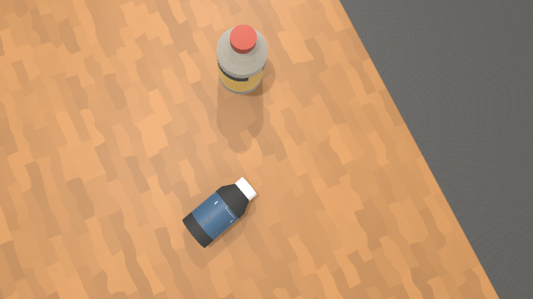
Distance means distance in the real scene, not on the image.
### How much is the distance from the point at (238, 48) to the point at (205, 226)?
~22.0 centimeters

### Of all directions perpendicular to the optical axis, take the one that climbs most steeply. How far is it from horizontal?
~8 deg

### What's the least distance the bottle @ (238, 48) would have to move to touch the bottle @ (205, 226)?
~11.9 centimeters

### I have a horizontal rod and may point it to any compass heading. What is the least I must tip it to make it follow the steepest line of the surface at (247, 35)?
~0 deg

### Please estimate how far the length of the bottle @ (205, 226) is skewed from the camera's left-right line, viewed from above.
~41 deg

